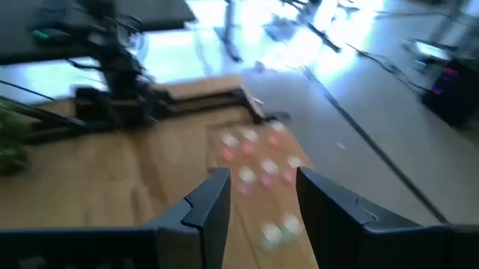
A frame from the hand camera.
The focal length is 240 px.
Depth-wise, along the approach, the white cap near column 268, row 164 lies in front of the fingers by 38.0 cm.
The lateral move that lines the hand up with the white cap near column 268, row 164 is 4.1 cm right.
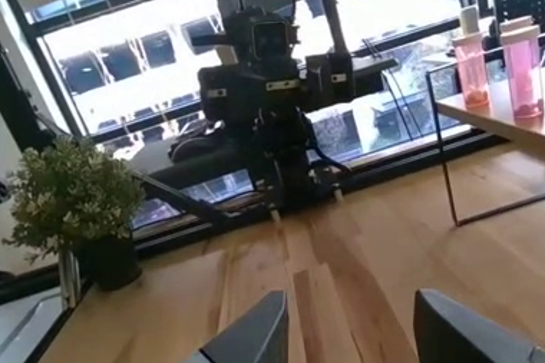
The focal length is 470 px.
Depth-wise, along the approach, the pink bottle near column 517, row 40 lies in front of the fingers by 34.9 cm.
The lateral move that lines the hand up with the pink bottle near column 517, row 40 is 16.9 cm right.
